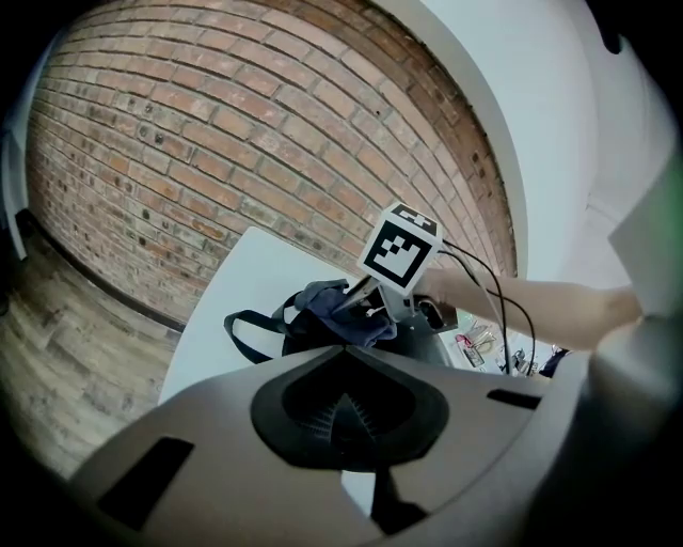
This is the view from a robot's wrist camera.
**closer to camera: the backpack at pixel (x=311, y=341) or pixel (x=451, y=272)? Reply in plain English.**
Pixel (x=451, y=272), I think.

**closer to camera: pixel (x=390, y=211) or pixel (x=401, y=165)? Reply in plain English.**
Pixel (x=390, y=211), I think.

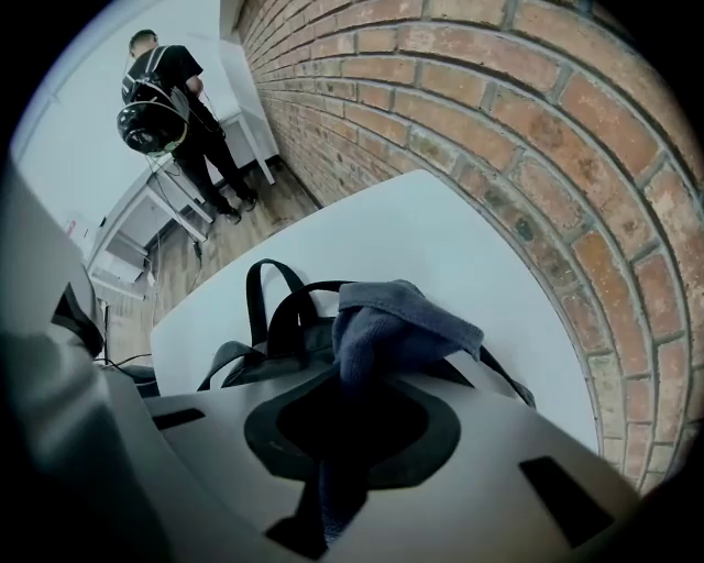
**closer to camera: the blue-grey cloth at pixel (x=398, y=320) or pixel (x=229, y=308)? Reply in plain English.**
The blue-grey cloth at pixel (x=398, y=320), I think.

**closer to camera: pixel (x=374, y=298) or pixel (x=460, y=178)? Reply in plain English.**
Pixel (x=374, y=298), I think.

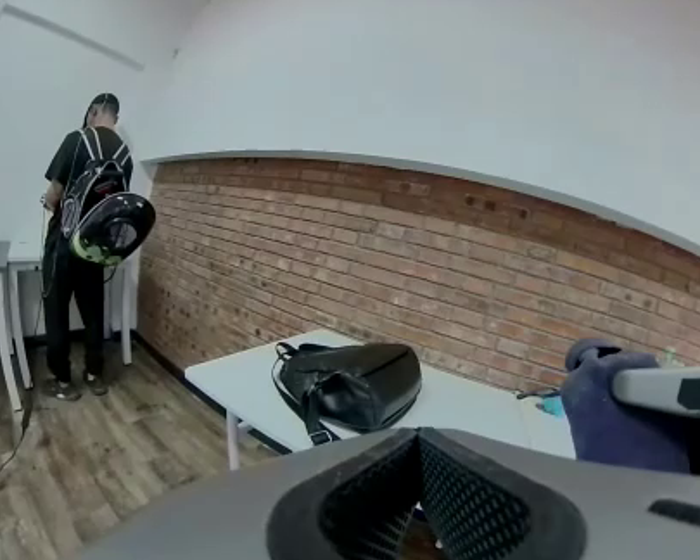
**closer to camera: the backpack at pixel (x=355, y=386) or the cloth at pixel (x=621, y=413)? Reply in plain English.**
The cloth, I think.

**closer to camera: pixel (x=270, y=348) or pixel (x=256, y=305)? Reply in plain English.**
Pixel (x=270, y=348), I think.

